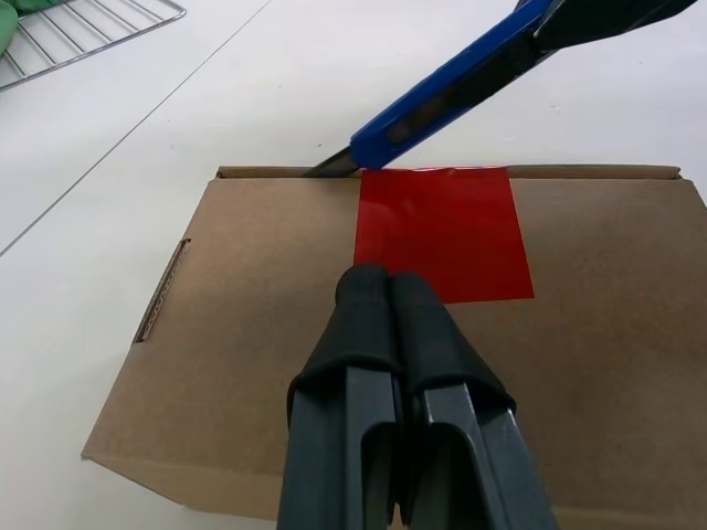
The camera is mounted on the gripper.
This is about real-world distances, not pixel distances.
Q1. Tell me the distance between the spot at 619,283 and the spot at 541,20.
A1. 6.6 cm

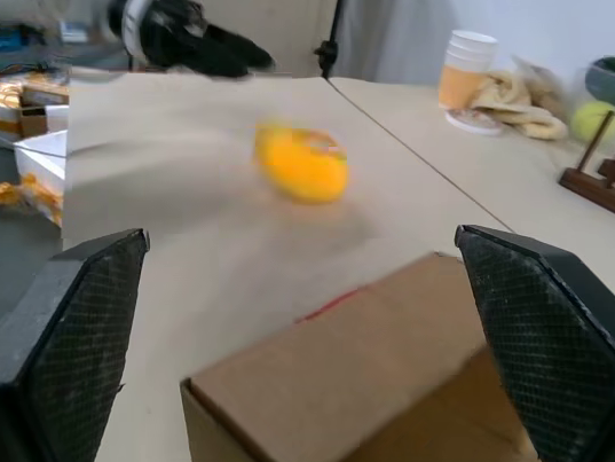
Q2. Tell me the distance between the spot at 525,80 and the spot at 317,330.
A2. 76.4 cm

